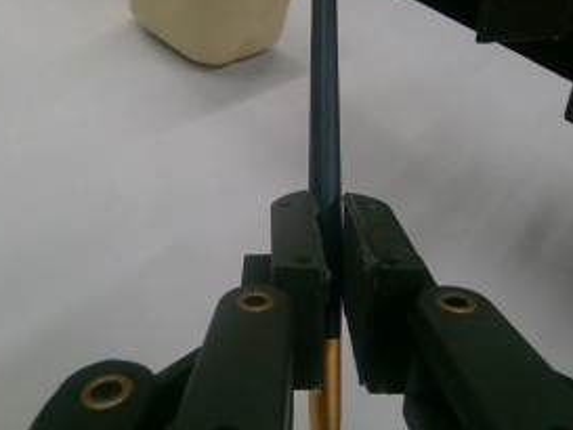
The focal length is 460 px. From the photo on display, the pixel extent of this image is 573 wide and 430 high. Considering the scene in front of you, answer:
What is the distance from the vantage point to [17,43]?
260 mm

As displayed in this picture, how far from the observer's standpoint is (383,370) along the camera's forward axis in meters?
0.082

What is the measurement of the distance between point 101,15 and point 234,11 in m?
0.101

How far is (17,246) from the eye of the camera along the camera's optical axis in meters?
0.174

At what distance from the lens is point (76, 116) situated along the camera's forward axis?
0.232m

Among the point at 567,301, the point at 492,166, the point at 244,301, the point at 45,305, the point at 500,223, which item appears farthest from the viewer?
the point at 492,166

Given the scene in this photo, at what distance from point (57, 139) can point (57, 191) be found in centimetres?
3.5

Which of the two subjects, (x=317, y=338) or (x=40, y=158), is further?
(x=40, y=158)

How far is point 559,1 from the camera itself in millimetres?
197

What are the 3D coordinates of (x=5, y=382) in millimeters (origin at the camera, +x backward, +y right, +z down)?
(-141, -89, 53)

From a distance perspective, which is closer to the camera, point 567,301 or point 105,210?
point 105,210

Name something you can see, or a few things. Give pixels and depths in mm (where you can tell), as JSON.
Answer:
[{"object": "cream square cup", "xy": [217, 11], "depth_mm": 260}, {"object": "dark pencil", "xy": [324, 103]}]

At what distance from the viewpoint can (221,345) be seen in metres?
0.064

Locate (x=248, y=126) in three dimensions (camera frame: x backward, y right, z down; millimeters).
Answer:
(-263, -22, -50)

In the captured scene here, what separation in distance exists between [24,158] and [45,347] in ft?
0.313

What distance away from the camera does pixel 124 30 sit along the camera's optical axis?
298 millimetres

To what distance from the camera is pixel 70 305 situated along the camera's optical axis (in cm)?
16.4

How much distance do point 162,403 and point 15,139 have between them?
194mm
